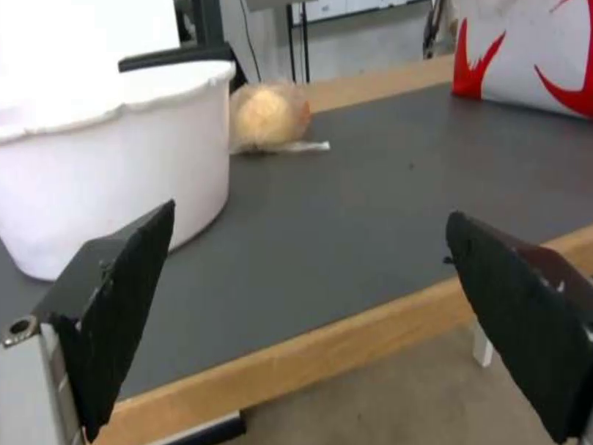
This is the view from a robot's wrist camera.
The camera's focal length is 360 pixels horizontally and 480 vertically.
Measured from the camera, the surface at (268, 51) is 300 cm away.
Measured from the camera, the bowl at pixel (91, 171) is 22 cm away.
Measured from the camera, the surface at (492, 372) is 125 cm away.
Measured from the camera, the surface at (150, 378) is 18 cm away.
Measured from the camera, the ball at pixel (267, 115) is 42 cm away.
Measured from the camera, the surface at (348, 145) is 43 cm away.
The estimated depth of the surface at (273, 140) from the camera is 43 cm.
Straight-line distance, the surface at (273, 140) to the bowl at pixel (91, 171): 23 cm.
